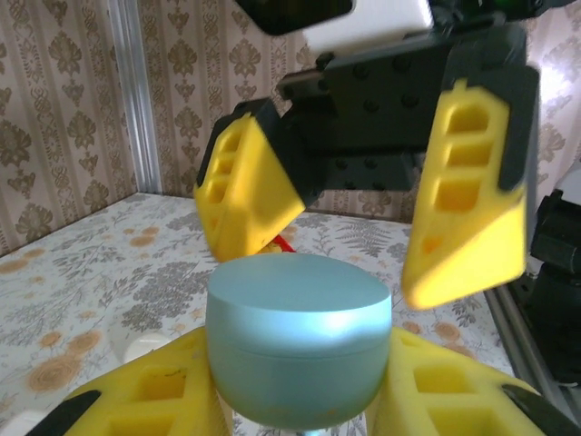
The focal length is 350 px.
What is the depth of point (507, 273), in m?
0.10
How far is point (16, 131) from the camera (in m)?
0.56
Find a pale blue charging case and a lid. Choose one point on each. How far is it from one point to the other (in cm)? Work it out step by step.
Pale blue charging case: at (300, 322), depth ≈ 5.8 cm
Lid: at (289, 304), depth ≈ 6.2 cm
Offset in the image plane ≈ 0.3 cm
Depth offset = 6.2 - 5.8 = 0.4 cm
Straight-line distance = √(offset in the image plane² + depth offset²) = √(0.3² + 0.4²) = 0.5 cm
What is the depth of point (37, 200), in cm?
60.7
